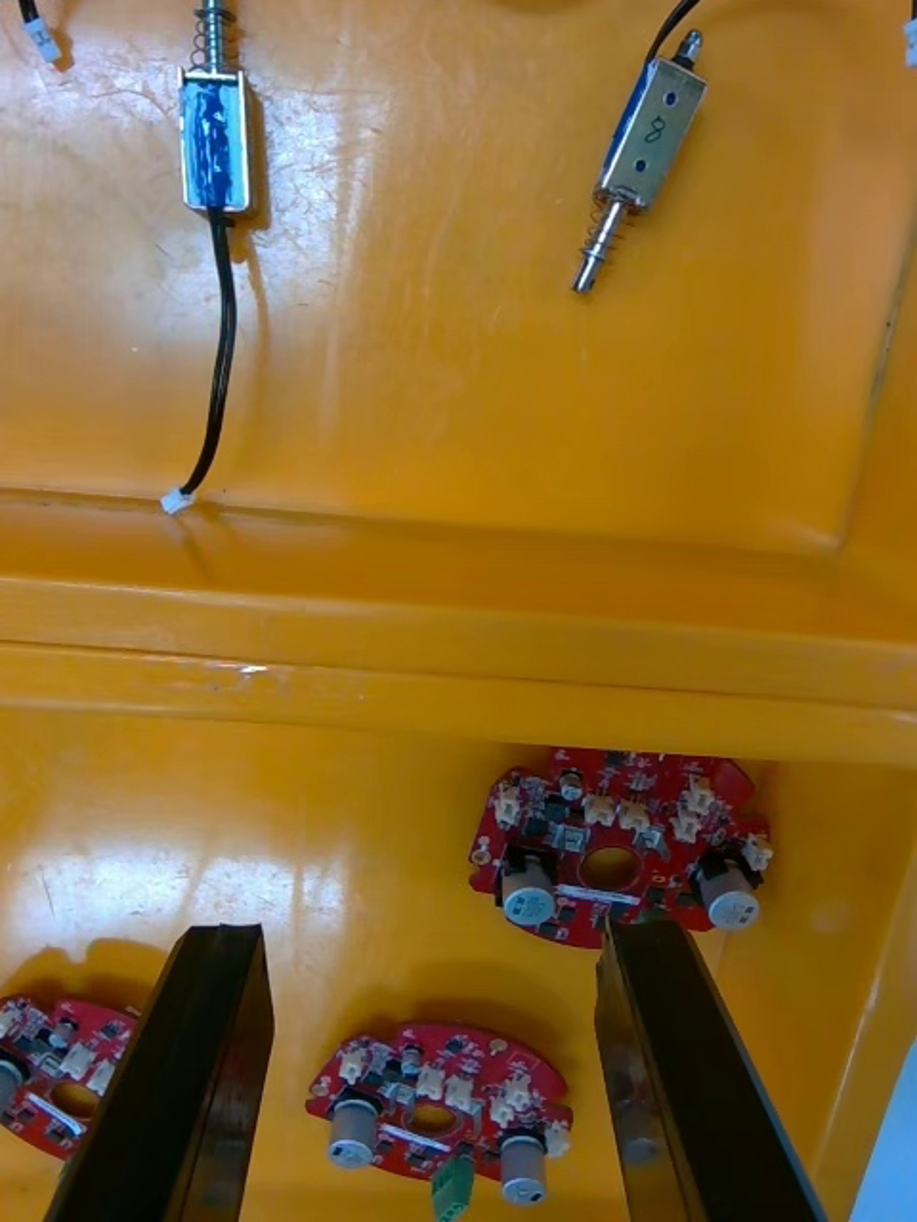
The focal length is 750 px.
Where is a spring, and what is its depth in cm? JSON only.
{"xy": [214, 41], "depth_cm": 17.4}
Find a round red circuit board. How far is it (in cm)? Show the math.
Position in the image: (486, 1089)
Edges: (308, 1101), (554, 1101)
Size in pixels = 554 - 308 = 246 px
Actual size ~ 8.9 cm
Depth = focal length * actual size / size in pixels = 750 * 8.9 / 246 = 27.1 cm
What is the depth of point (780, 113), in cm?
19.0
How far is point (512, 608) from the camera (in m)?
0.16
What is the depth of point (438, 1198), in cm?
27.5
